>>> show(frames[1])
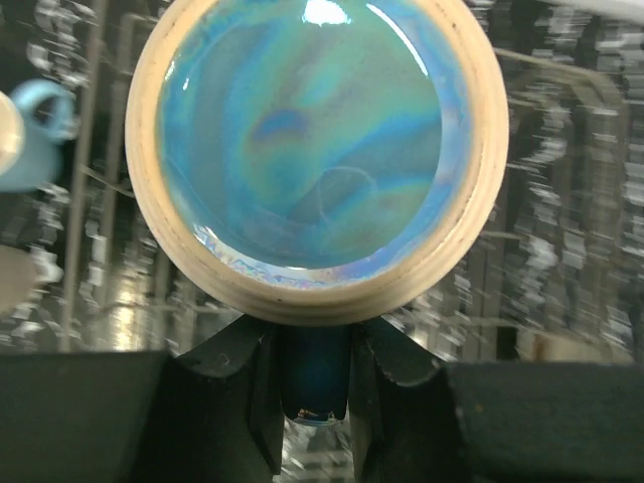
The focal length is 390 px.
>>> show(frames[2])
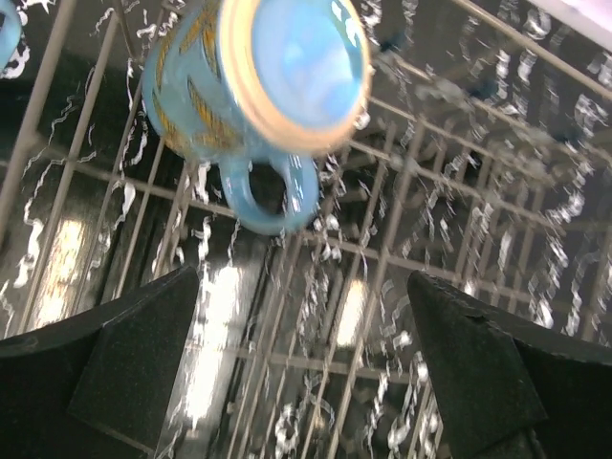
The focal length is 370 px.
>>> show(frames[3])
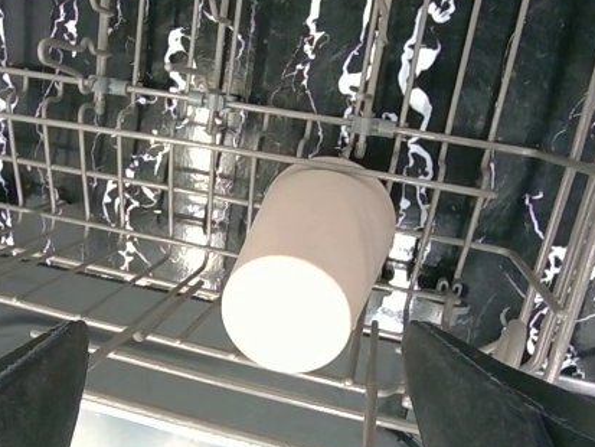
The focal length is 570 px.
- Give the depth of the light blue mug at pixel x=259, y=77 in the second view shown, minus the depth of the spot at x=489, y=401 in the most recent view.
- 48 mm
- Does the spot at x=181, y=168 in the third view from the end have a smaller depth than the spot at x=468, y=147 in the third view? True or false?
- true
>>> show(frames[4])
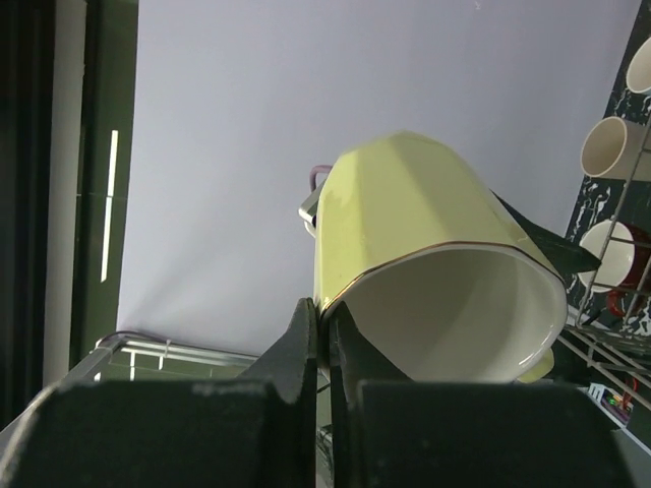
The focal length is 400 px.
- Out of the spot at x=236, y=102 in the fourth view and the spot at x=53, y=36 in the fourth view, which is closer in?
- the spot at x=236, y=102 in the fourth view
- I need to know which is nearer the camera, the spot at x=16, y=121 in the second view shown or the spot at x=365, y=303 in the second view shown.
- the spot at x=16, y=121 in the second view shown
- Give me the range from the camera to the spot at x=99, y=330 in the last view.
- ~2594 mm
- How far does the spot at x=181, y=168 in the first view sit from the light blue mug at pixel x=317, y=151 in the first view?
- ~32 mm
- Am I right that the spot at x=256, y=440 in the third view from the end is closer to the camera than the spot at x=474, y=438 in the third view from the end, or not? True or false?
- false
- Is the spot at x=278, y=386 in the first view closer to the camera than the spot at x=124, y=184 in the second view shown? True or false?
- true
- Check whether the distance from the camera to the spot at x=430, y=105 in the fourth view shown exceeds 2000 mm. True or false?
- false
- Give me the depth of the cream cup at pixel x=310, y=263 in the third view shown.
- ~245 mm
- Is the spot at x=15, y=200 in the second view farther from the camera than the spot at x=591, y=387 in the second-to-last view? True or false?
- false
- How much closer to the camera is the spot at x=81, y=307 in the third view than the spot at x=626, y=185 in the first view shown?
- 95 mm
